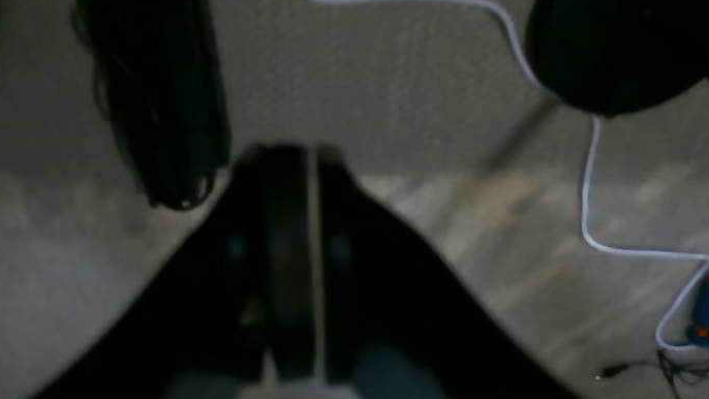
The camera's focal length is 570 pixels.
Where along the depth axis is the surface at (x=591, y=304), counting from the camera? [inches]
~35.4 in
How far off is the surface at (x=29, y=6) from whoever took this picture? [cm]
~53.9 cm
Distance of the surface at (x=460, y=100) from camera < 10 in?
no
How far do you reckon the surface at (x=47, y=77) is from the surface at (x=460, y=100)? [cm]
~44.7 cm
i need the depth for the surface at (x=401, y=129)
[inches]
~25.9 in
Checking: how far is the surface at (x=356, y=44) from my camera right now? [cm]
~58.8 cm
